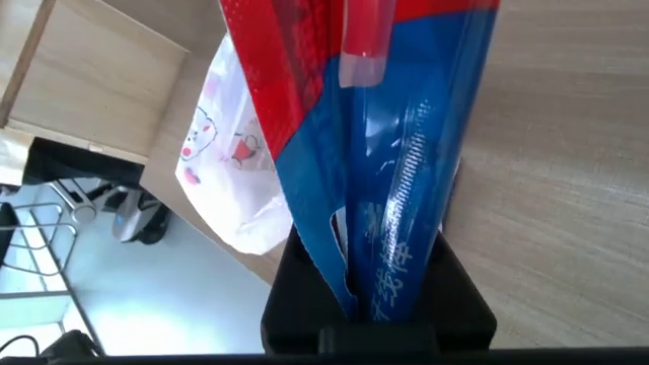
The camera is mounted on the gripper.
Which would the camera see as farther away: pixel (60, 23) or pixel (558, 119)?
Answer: Pixel (60, 23) is farther.
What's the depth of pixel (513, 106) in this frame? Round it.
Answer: Looks like 0.35m.
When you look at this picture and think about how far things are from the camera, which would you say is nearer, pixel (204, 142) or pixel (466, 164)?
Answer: Pixel (466, 164), it seems.
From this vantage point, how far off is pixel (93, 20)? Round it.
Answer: About 0.63m.
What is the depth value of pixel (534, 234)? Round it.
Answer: It's 0.31m away.
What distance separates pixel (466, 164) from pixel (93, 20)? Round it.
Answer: Estimated: 0.72m.
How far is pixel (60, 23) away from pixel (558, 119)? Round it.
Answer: Just about 0.80m.
